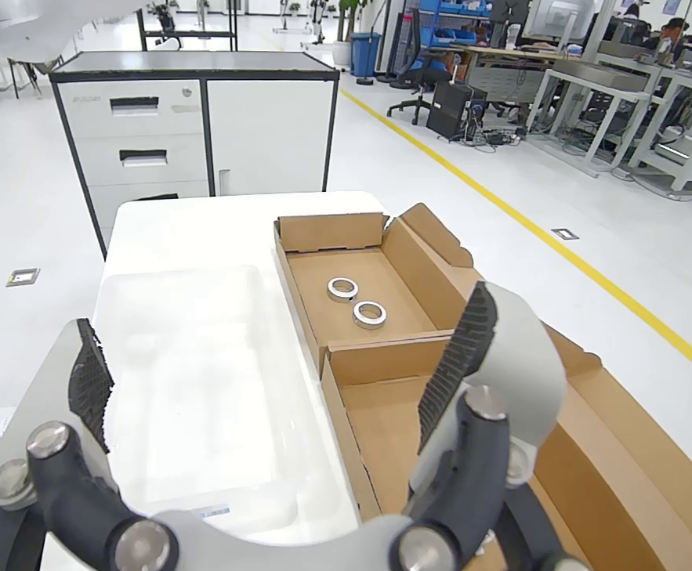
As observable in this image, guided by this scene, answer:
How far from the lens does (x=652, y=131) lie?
137.12 inches

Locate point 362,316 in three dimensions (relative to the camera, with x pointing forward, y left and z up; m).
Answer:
(0.575, -0.018, -0.046)

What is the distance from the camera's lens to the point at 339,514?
14.22 inches

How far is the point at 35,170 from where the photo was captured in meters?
2.201

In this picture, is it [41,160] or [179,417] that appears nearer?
[179,417]

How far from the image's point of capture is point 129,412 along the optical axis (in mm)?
399

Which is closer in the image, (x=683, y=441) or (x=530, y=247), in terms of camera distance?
(x=683, y=441)

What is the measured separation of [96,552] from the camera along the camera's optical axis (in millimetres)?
55

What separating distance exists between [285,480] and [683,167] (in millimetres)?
4202

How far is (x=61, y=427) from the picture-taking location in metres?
0.071

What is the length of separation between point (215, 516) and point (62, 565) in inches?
5.22

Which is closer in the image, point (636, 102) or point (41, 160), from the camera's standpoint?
point (41, 160)

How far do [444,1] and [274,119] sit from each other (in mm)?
5217

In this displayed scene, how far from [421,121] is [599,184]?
1.797m

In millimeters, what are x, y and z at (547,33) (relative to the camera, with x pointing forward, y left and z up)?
(3905, -1964, 2481)

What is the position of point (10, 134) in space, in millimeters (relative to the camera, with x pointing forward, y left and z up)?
(2652, 2696, 1233)

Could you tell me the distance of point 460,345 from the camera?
0.101 meters

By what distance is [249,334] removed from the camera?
0.528 m

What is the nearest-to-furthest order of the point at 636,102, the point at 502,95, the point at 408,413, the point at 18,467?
the point at 18,467 → the point at 408,413 → the point at 636,102 → the point at 502,95

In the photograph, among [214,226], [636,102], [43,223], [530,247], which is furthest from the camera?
[636,102]

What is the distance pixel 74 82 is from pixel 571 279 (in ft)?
7.411

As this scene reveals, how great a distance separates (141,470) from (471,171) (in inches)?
128.21

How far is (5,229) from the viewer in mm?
1674
